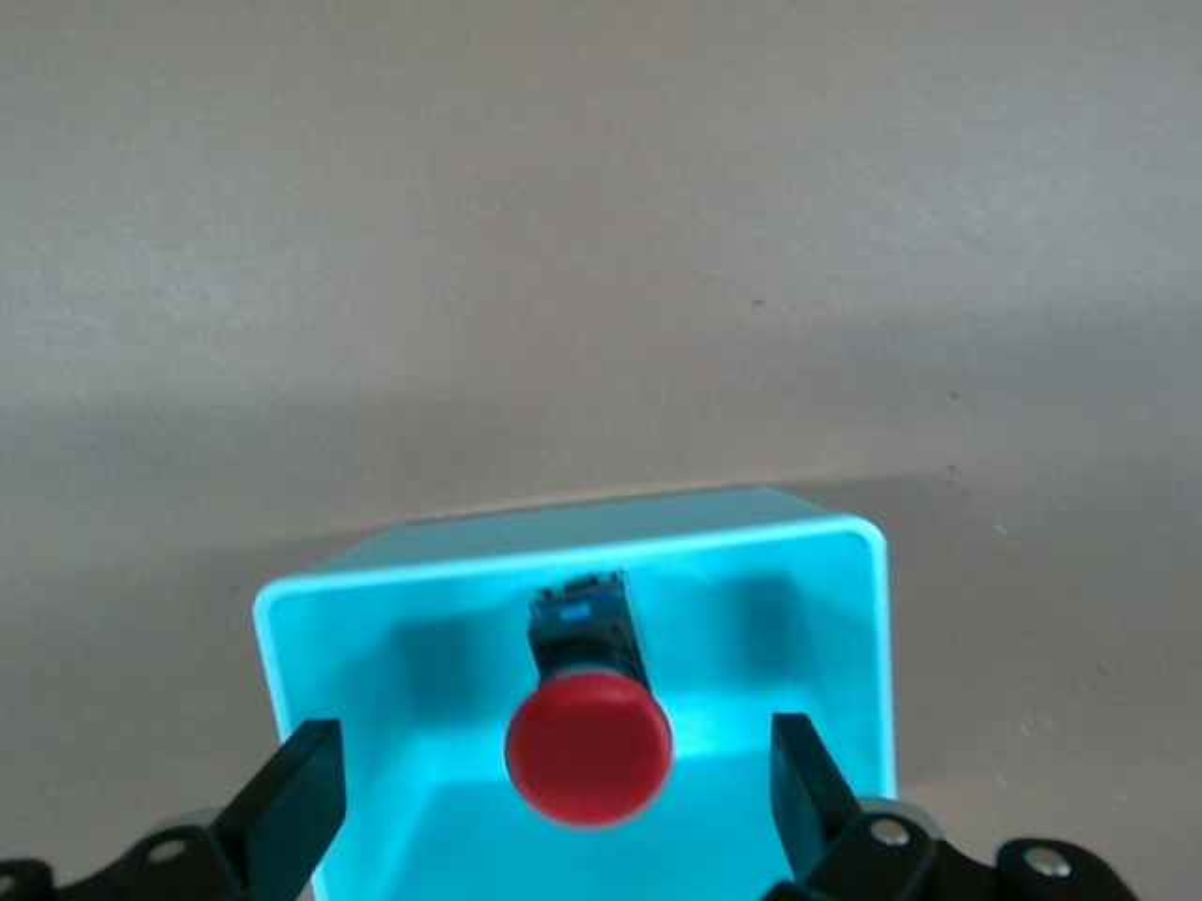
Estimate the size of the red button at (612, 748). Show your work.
Real size: about 3.7 cm
Edges: (506, 748), (671, 748)
Size in pixels = 671 - 506 = 165 px
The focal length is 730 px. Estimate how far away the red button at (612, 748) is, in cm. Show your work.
Distance from the camera = focal length * real size / size in pixels = 730 * 3.7 / 165 = 16.4 cm
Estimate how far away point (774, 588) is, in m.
0.235
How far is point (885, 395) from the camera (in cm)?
22.8
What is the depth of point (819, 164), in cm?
21.6
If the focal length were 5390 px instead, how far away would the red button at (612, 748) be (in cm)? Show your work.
Distance from the camera = focal length * real size / size in pixels = 5390 * 3.7 / 165 = 120.9 cm
